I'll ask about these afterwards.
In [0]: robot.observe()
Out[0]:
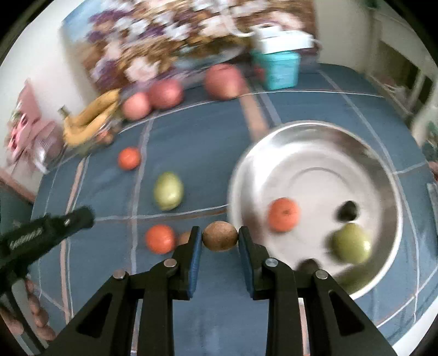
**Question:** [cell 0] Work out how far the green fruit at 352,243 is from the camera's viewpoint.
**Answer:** 4.9 inches

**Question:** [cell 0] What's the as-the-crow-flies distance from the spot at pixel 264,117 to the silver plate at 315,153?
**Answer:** 3.9 inches

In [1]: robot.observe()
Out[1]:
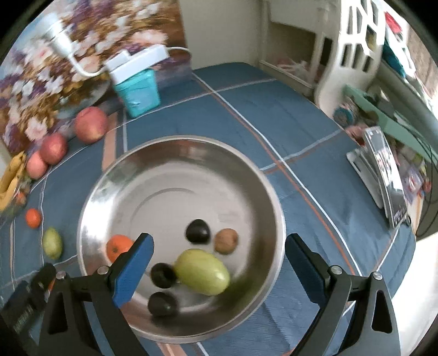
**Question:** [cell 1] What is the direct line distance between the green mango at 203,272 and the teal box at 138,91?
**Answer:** 12.1 inches

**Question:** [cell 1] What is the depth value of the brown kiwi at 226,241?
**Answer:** 6.0 inches

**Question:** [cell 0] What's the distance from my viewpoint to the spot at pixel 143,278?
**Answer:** 2.8 inches

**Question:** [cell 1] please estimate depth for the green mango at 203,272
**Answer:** 4.8 inches

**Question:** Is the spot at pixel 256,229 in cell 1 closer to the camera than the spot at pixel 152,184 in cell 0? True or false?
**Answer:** true

